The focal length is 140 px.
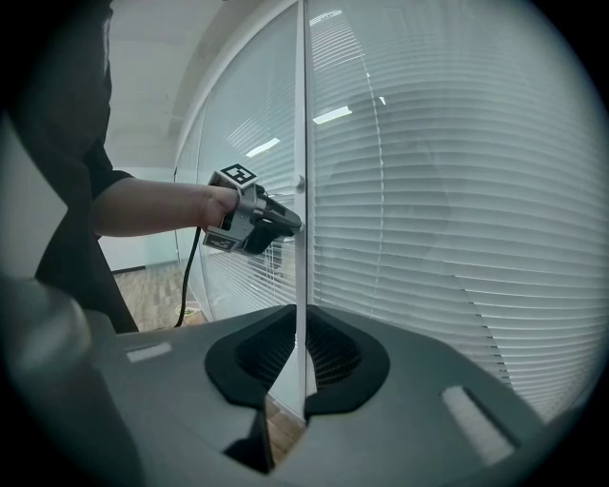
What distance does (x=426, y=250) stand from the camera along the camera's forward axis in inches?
7.75

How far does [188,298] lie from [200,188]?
183.0 centimetres

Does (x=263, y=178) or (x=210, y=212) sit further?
(x=263, y=178)

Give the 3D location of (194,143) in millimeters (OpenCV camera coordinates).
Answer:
(-858, -730, 805)

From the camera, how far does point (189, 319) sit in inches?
34.05

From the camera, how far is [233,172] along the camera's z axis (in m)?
0.23

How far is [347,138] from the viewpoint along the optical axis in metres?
0.26

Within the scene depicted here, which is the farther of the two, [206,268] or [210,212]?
[206,268]

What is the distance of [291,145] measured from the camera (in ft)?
1.04

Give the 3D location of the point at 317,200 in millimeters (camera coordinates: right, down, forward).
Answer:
(23, -85, 310)

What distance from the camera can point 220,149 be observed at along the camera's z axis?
0.54 meters

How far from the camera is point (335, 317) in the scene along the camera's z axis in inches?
3.24

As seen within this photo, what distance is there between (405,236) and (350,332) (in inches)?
8.54

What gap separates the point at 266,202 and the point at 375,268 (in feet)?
0.79

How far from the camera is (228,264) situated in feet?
1.91

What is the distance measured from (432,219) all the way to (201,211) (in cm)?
36.7

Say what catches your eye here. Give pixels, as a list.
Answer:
- black cable (185, 284)

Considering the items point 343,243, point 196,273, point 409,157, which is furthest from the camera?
point 196,273
